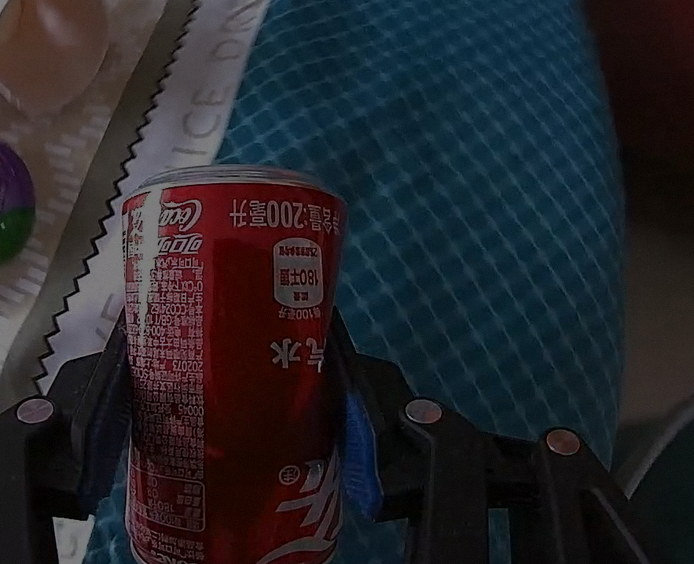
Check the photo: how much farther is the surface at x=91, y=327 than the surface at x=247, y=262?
0.092 metres

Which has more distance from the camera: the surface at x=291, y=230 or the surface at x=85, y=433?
the surface at x=291, y=230

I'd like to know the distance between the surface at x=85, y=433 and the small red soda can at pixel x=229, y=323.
0.032 metres

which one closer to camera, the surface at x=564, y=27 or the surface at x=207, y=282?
the surface at x=207, y=282

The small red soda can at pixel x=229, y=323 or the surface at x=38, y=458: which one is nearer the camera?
the surface at x=38, y=458

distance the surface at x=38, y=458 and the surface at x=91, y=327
0.127 metres

